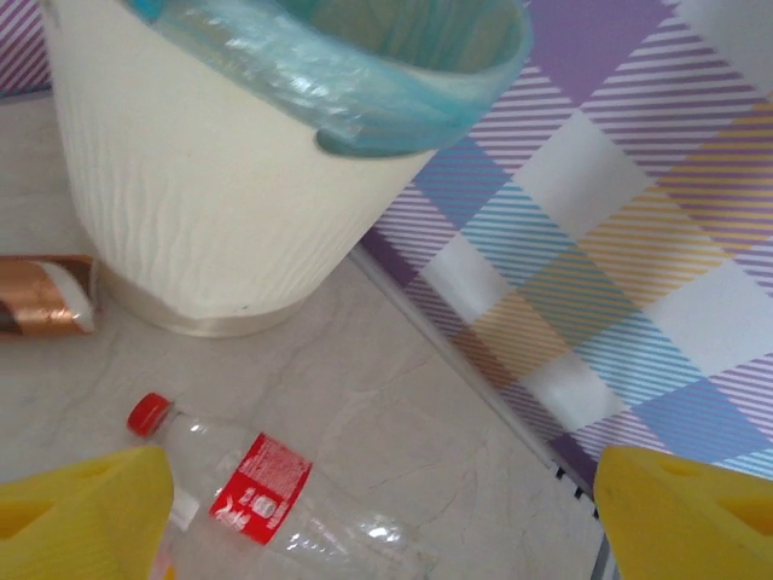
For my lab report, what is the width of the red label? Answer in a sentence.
Edge to edge, the red label spans 4.4 centimetres.
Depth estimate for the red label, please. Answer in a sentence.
As far as I can tell, the red label is 31.0 centimetres from the camera.
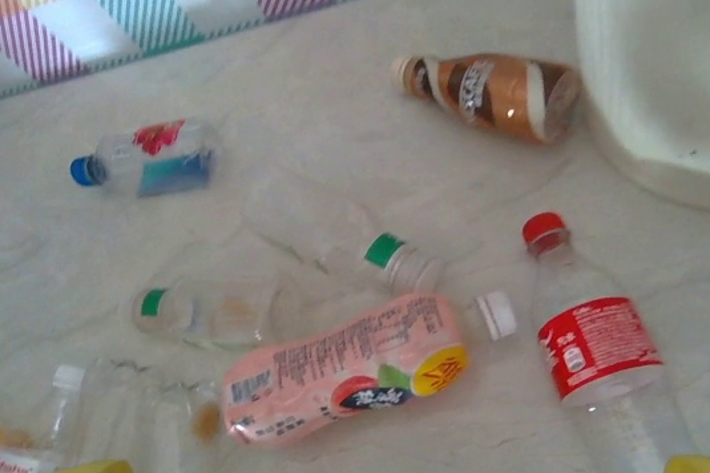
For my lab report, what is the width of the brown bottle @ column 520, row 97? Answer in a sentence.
Edge to edge, the brown bottle @ column 520, row 97 spans 5.4 centimetres.
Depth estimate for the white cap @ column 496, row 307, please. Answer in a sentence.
As far as I can tell, the white cap @ column 496, row 307 is 33.4 centimetres from the camera.
